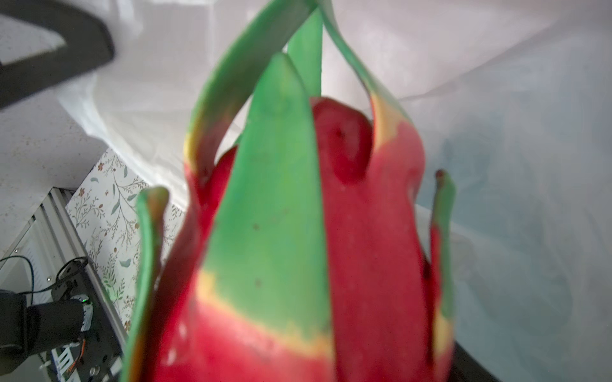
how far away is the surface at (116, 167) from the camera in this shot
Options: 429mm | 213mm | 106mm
429mm
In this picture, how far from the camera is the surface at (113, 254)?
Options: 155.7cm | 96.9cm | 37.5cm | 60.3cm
37.5cm
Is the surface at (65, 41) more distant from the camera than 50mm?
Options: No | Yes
Yes
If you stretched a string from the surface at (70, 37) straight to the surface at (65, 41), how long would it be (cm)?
0.3cm
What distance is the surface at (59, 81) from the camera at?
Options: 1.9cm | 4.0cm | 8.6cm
8.6cm
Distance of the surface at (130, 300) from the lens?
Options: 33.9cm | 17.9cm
33.9cm
